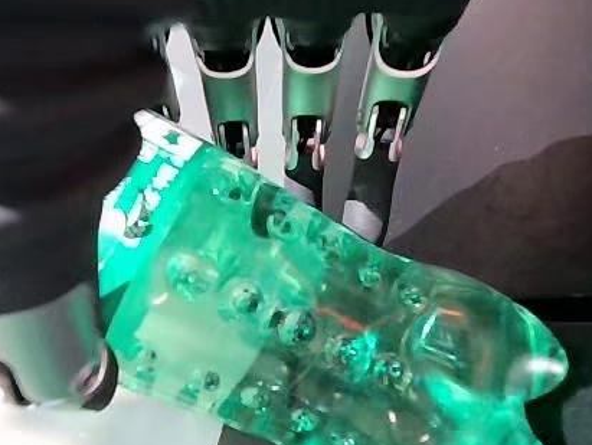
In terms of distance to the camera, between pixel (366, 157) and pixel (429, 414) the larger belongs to pixel (366, 157).
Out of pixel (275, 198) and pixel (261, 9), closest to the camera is pixel (261, 9).
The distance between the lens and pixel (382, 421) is 104 millimetres.
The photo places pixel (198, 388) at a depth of 99 millimetres.
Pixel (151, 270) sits 94 millimetres from the camera.
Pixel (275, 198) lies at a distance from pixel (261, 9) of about 41 millimetres.
